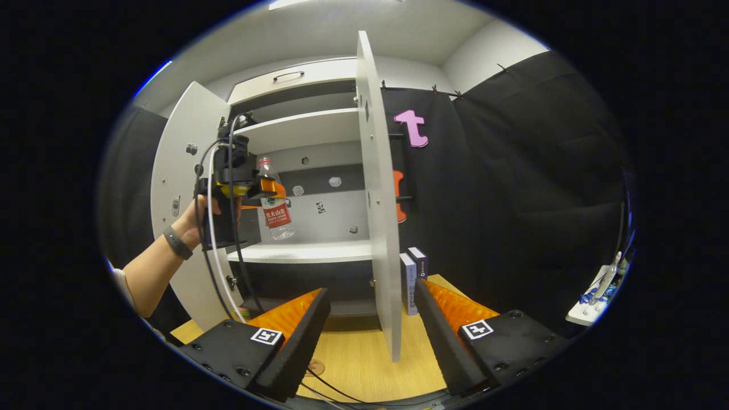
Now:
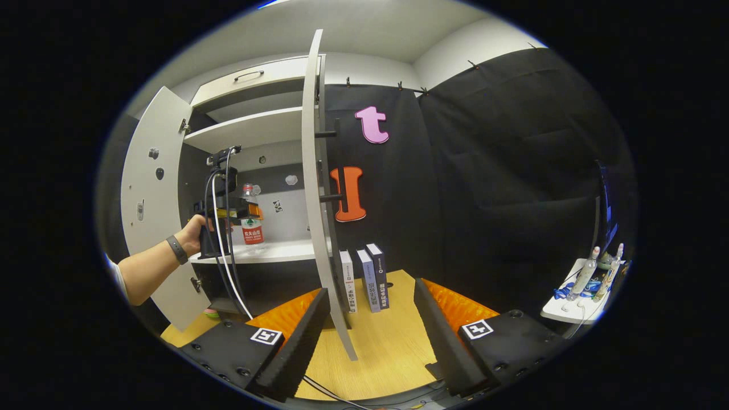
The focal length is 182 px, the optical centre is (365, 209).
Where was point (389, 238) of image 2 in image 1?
[429, 242]
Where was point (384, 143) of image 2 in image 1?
[423, 147]
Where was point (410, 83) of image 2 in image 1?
[444, 87]
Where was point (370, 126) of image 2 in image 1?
[410, 130]
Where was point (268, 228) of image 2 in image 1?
[309, 228]
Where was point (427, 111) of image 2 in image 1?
[463, 116]
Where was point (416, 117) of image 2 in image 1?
[454, 121]
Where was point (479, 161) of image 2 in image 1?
[516, 166]
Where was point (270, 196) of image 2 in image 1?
[313, 197]
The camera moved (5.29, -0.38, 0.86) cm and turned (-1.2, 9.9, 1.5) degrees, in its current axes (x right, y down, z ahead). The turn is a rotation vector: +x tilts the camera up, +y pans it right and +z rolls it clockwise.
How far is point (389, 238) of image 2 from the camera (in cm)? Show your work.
Match in image 1: (429, 242)
Lens distortion: small
With the camera's turn undone = (429, 242) rotated by (1.2, -9.9, -1.5) degrees = (396, 236)
Parallax in x = 396 - 389 = 7 px, too small to triangulate
Estimated depth ≈ 100.2 cm
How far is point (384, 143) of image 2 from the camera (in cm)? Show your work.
Match in image 1: (423, 147)
Lens distortion: too large to triangulate
Estimated depth ≈ 98.3 cm
